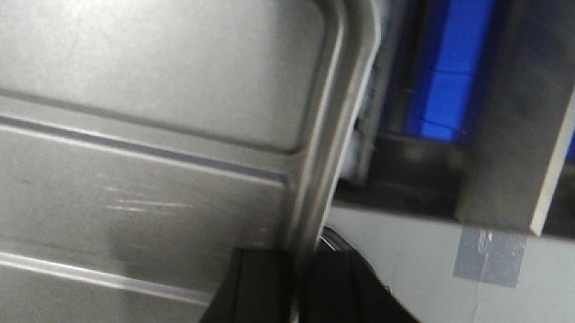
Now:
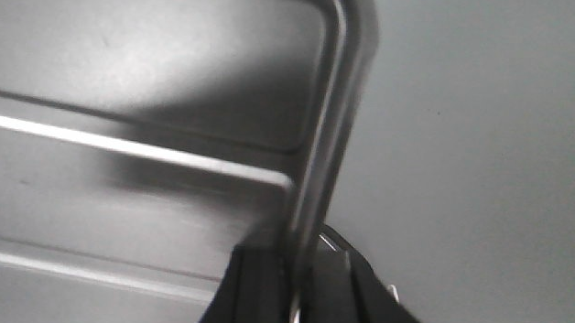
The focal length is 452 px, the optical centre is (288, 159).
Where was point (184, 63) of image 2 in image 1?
[184, 61]
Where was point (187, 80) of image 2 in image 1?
[187, 78]
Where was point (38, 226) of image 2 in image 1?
[40, 223]
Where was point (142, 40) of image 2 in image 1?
[142, 39]
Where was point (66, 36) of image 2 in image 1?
[67, 34]
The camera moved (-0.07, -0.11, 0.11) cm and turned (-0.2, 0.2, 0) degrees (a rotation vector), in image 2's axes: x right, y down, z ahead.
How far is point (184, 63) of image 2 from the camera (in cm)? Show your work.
Match in image 1: (184, 61)
Lens distortion: small
With the camera's turn undone = (184, 61) rotated by (0.2, -0.2, 0) degrees = (182, 59)
Parallax in y = 59 − 63 = -4 px, too small to triangulate
Depth ≈ 10.8 cm
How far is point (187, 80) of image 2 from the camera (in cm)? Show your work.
Match in image 1: (187, 78)
Lens distortion: small
With the camera's turn undone = (187, 78) rotated by (0.2, -0.2, 0) degrees = (185, 76)
Parallax in y = 76 − 80 = -4 px, too small to triangulate
Depth ≈ 10.9 cm
